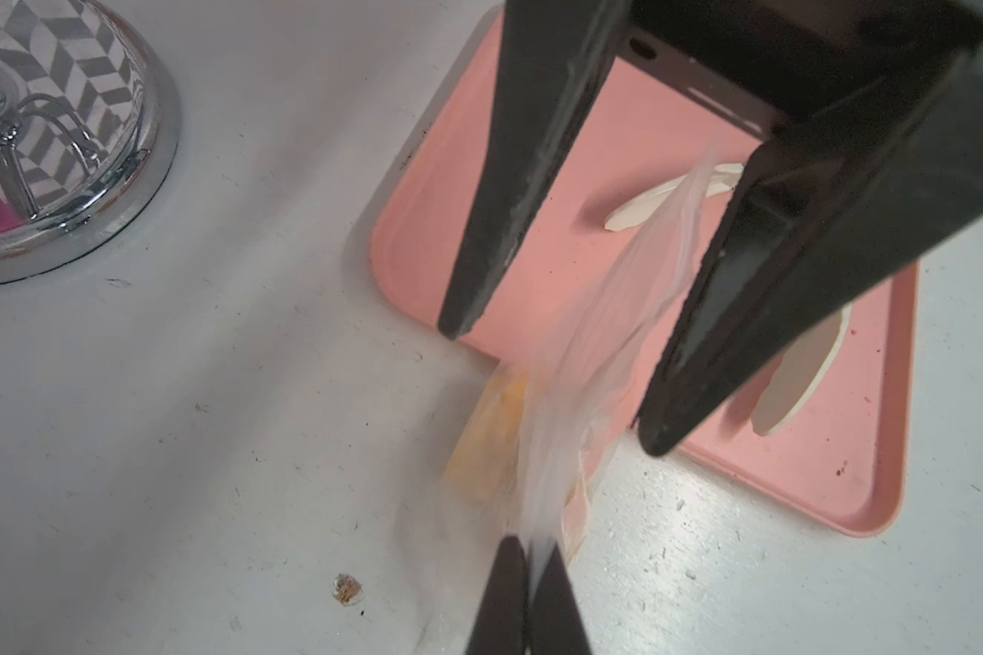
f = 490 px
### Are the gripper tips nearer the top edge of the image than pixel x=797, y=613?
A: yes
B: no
A

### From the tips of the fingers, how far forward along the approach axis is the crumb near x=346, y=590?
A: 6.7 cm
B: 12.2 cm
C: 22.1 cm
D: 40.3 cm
A

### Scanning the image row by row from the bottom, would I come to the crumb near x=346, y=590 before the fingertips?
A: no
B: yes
B

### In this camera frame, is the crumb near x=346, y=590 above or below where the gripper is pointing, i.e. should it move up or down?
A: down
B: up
A

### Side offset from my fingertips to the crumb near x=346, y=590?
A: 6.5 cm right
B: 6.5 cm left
B

